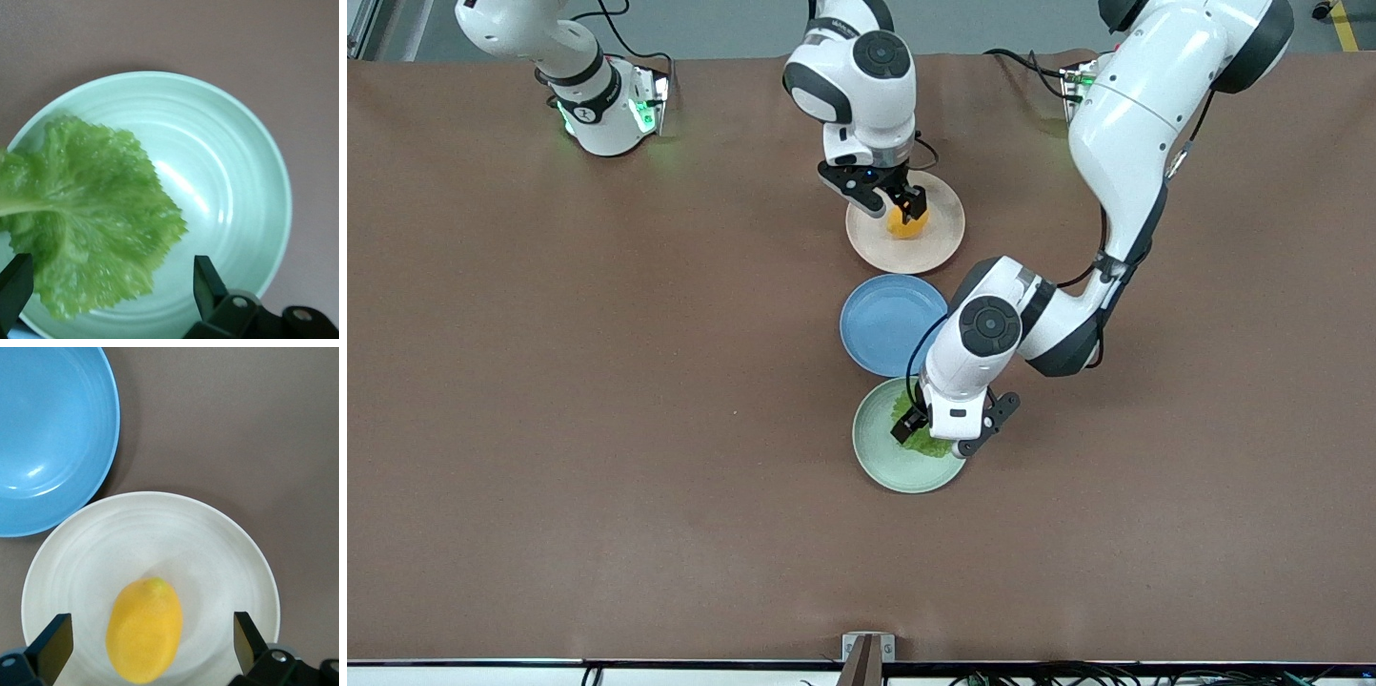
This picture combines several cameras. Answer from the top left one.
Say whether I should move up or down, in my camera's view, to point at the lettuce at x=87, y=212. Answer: up
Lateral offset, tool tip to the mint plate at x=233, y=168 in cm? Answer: right 8.3 cm
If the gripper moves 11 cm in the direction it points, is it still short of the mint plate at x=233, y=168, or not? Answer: no
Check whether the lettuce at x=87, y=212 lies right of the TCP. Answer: no
